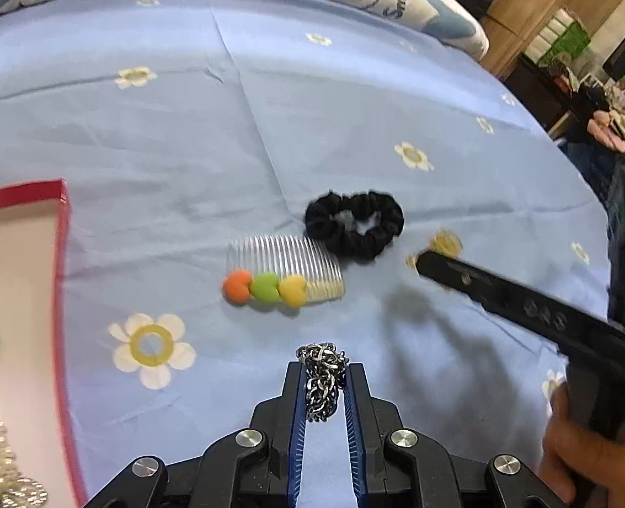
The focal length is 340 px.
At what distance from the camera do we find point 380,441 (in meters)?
0.075

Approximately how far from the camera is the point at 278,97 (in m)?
0.358

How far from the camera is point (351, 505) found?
0.149m

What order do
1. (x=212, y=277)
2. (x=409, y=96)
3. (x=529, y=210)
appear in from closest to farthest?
(x=212, y=277), (x=529, y=210), (x=409, y=96)

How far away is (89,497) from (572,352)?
0.248m

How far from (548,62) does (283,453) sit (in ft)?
7.759

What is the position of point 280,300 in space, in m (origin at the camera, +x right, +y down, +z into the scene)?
(-0.021, 0.029, 0.216)

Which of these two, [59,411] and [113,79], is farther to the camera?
[113,79]

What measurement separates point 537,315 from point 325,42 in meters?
0.564

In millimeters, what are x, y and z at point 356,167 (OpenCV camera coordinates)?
(43, -86, 329)

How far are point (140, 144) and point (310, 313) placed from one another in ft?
0.662

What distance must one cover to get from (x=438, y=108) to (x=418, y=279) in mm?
388

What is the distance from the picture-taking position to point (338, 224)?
0.249 meters

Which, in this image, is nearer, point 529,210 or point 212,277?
point 212,277

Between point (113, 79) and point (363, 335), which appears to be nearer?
point (363, 335)

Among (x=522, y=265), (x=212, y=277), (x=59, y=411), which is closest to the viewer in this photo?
(x=59, y=411)

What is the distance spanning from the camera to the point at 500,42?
164.4cm

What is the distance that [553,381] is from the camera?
245mm

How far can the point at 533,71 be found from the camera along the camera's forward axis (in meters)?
1.542

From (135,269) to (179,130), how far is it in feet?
0.479

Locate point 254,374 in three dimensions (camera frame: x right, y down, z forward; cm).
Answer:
(-3.3, 6.8, 18.3)

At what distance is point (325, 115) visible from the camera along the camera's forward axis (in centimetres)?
36.7

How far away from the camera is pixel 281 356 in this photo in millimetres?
195
